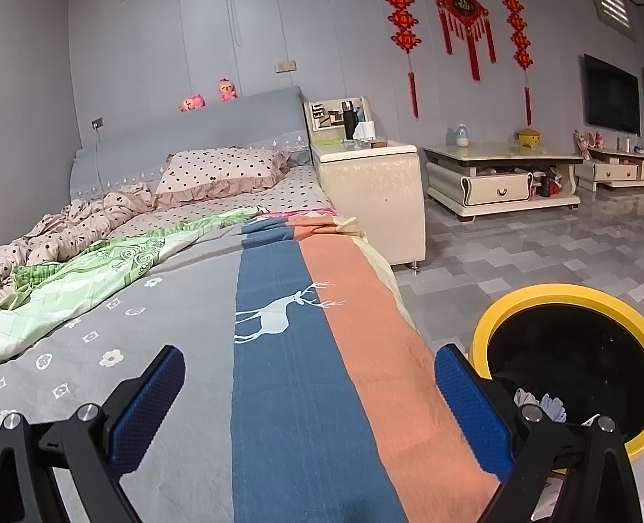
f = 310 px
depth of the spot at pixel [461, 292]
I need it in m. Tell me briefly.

From the lens, the spot at pixel [461, 292] is about 1.287 m away.

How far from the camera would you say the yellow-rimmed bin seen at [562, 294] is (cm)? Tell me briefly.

In camera coordinates, the yellow-rimmed bin seen at [562, 294] has a depth of 32.8 cm.

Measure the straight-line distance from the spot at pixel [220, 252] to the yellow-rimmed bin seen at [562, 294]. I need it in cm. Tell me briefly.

From the spot at pixel [220, 252] to the yellow-rimmed bin seen at [562, 294] it is 69.7 cm.

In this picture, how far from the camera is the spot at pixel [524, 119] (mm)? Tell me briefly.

From the viewpoint of this photo, the spot at pixel [524, 119] is 2286 mm away.

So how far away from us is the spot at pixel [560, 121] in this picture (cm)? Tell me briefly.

The camera sees the spot at pixel [560, 121] at a depth of 228.0 cm.

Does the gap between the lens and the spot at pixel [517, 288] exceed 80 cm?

Yes.

